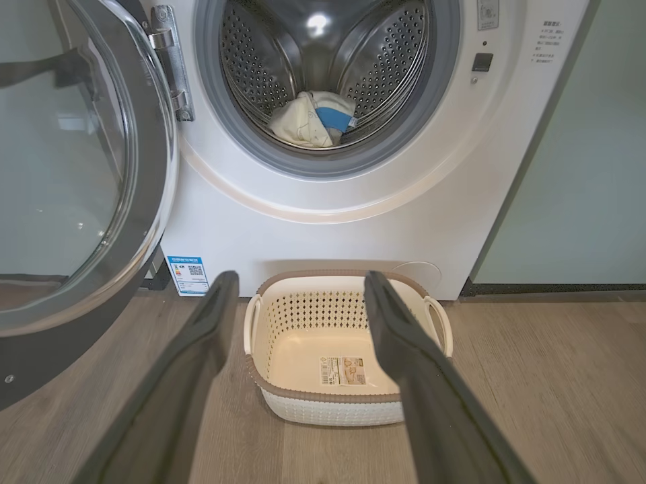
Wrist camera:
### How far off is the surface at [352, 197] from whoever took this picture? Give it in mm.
approx. 547mm

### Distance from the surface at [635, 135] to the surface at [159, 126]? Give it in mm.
approx. 628mm

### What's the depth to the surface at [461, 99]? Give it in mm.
approx. 449mm

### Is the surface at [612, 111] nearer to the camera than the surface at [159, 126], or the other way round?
the surface at [159, 126]

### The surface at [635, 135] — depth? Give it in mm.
approx. 474mm

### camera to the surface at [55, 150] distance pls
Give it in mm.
approx. 285mm

